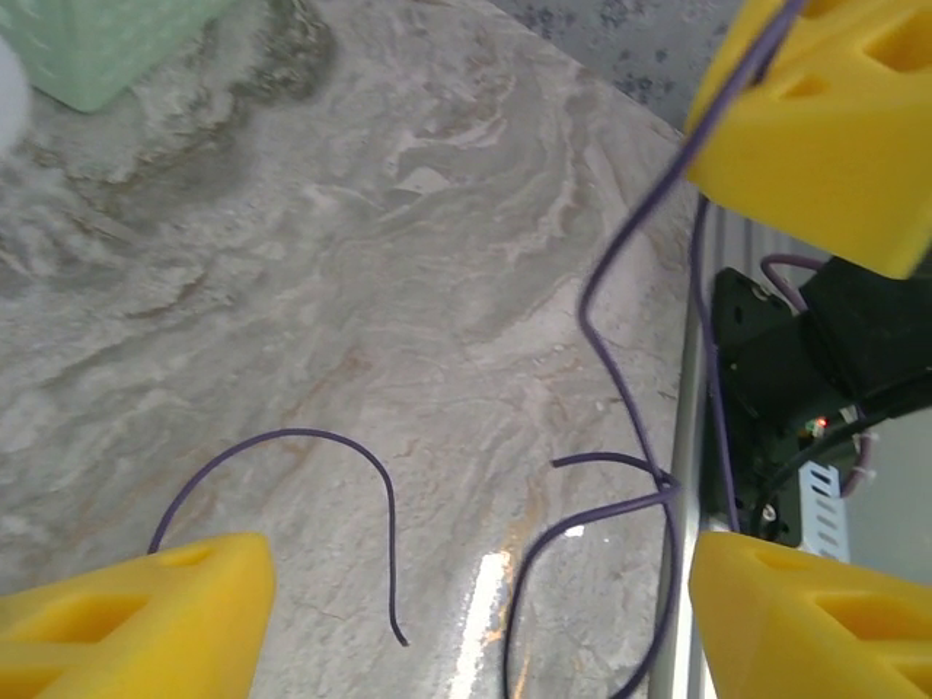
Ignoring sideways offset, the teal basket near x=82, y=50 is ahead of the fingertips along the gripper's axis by 8 inches.
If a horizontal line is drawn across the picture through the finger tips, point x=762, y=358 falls above it.
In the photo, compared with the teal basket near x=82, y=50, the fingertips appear lower.
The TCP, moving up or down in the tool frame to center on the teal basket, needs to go 3 inches up.
